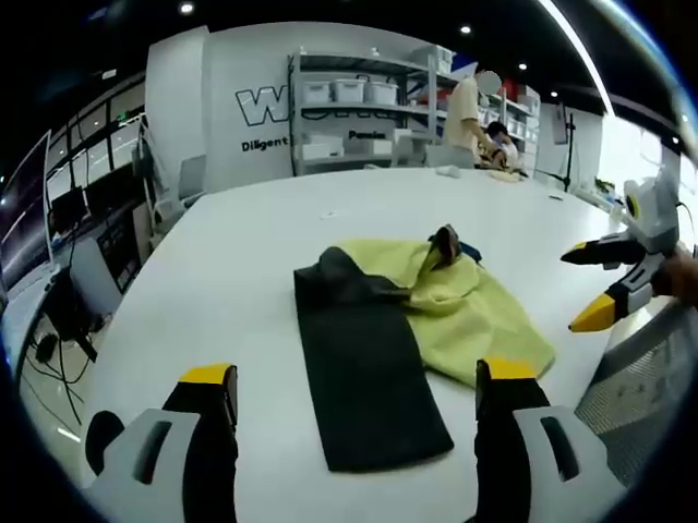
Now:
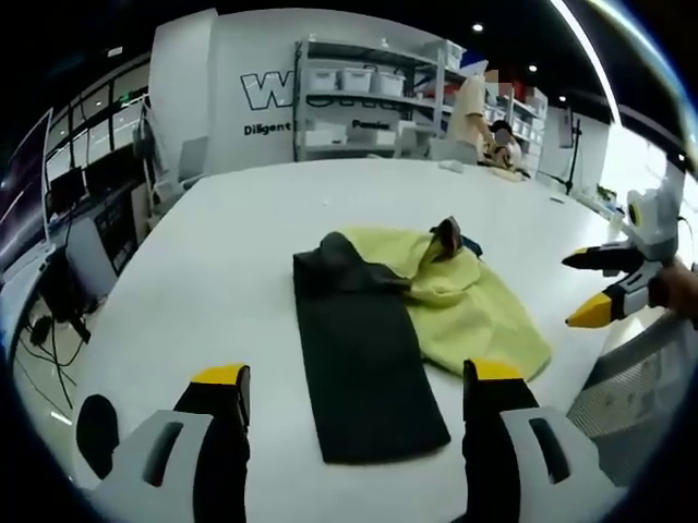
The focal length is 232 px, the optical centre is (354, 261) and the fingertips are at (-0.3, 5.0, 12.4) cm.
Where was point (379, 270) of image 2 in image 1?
[379, 282]
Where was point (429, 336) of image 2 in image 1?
[429, 344]
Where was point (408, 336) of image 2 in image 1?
[408, 345]
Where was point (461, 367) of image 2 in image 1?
[470, 370]
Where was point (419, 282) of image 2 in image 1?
[418, 292]
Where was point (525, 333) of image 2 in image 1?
[525, 335]
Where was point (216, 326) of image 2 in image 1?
[219, 342]
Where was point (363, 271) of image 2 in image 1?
[362, 284]
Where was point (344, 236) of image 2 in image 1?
[342, 250]
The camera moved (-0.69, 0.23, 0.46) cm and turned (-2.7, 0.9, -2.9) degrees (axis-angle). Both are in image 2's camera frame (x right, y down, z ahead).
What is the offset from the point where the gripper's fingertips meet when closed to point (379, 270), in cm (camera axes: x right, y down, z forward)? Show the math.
In image 1: (379, 282)
Lens distortion: small
Without the rotation = (379, 282) rotated by (2.7, -0.9, 2.9) degrees = (374, 272)
Shift in x = 374 - 379 = -5 px, too small to triangulate
Depth by eye ≈ 28.2 cm
Right of the camera = (x - centre x) · depth / focal length = (379 - 354) · 28.2 / 232 = 3.0 cm
Down from the camera = (y - centre y) · depth / focal length = (270 - 261) · 28.2 / 232 = 1.1 cm
Offset = (right, down, depth) - fingertips = (3.0, 1.1, 28.2) - (-0.3, 5.0, 12.4) = (3.3, -3.9, 15.8) cm
Between the fingers? no
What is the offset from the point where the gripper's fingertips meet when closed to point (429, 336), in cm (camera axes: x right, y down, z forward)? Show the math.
In image 1: (429, 344)
Lens distortion: small
Without the rotation = (429, 344) rotated by (2.7, -0.9, 2.9) degrees = (420, 335)
Shift in x = 420 - 429 = -9 px, too small to triangulate
Depth by eye ≈ 21.3 cm
Right of the camera ≈ 7.4 cm
Down from the camera ≈ 7.4 cm
Offset = (right, down, depth) - fingertips = (7.4, 7.4, 21.3) - (-0.3, 5.0, 12.4) = (7.7, 2.4, 8.9) cm
Between the fingers? no
